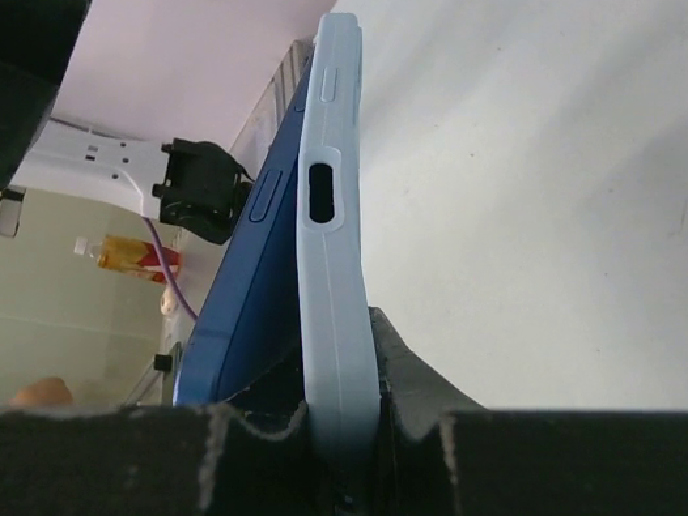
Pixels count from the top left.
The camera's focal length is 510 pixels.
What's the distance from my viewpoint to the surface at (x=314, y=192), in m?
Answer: about 0.101 m
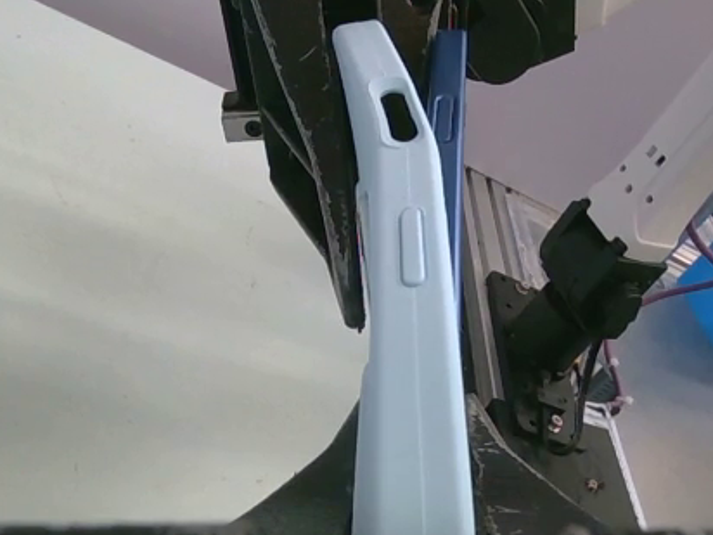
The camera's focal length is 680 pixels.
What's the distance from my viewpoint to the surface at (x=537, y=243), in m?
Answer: about 0.767 m
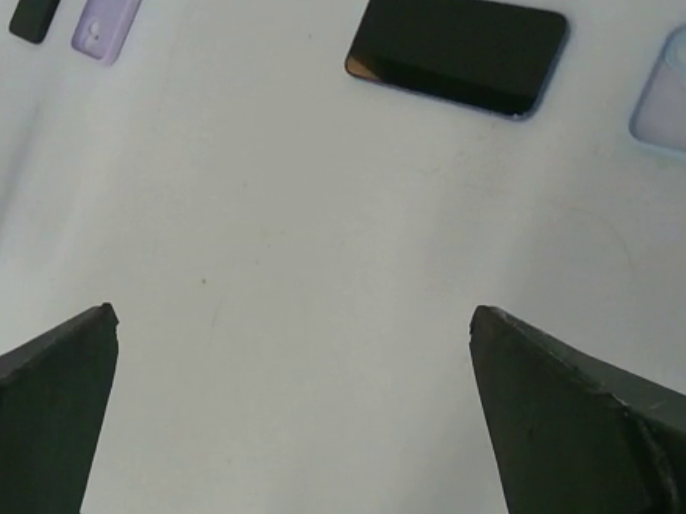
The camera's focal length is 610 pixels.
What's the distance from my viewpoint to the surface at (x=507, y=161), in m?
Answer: about 0.390 m
